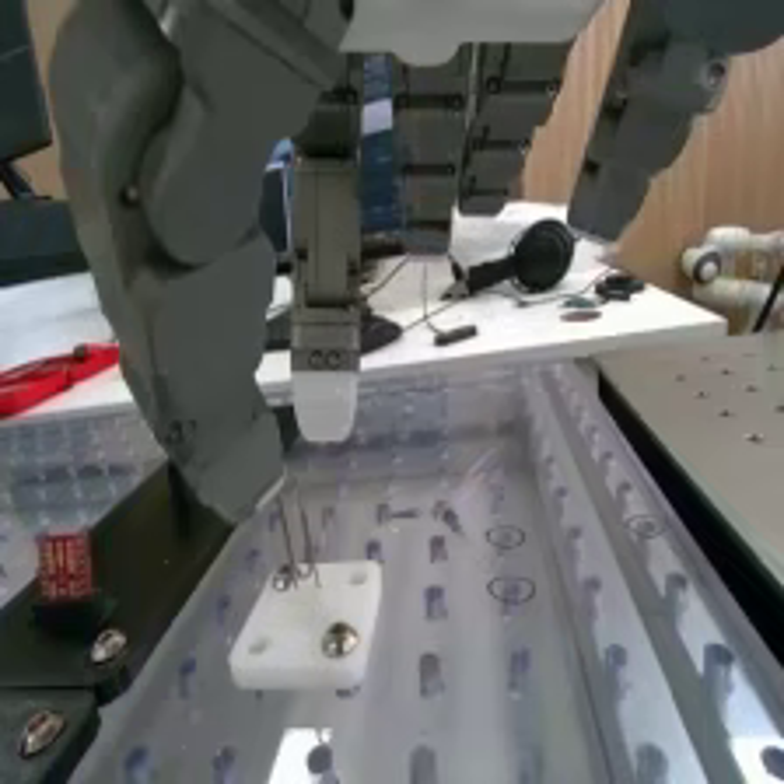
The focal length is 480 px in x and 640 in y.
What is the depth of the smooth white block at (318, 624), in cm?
14.8
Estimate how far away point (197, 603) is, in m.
0.168
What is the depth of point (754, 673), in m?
0.114
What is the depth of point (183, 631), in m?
0.157
